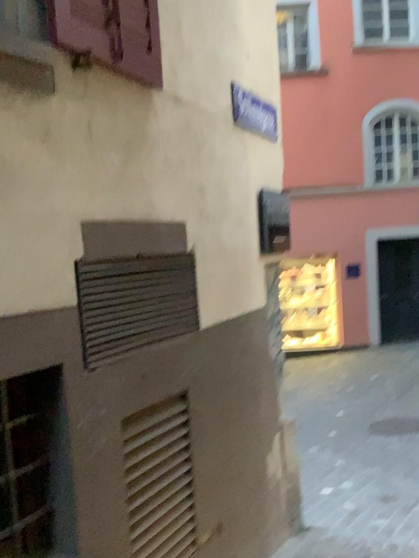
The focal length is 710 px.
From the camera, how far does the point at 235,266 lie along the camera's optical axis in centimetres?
375

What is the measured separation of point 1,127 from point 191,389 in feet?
4.85

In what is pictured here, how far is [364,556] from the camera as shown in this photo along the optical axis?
398 centimetres

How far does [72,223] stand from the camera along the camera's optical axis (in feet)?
7.90

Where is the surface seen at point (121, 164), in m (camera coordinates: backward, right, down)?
(-2.69, -0.33, -0.43)

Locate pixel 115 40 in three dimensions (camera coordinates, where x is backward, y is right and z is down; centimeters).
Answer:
(-261, -34, -86)

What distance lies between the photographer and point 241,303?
3.81 m

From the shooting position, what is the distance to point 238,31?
397 cm

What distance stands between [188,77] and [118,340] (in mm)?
1332

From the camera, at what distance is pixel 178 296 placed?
3076mm

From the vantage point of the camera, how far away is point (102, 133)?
8.47 feet

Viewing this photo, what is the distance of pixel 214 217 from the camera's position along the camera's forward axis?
3.52 metres

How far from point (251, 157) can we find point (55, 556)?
2.51m

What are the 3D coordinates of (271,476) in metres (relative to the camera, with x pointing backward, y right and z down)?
(-4.15, 0.37, 1.18)

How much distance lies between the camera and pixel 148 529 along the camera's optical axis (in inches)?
108

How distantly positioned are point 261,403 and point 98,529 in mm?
1720
